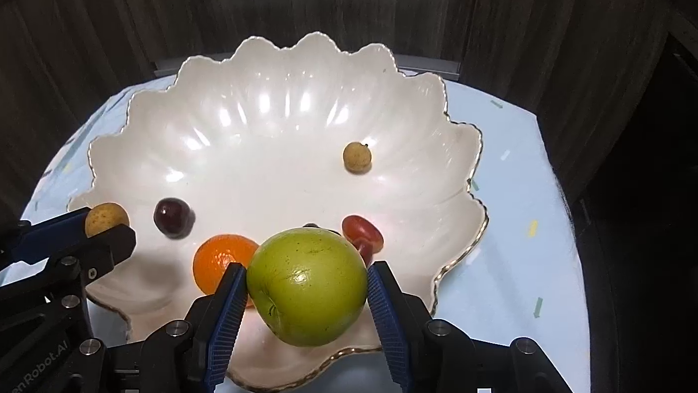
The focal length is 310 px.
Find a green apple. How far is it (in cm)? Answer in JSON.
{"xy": [306, 276], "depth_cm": 10.1}
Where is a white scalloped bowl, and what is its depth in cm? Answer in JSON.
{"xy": [248, 136], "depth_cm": 28.2}
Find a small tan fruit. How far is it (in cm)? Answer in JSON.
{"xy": [107, 215], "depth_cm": 13.4}
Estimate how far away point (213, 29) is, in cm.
46.9
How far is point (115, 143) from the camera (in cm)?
22.3
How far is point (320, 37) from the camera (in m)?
0.27
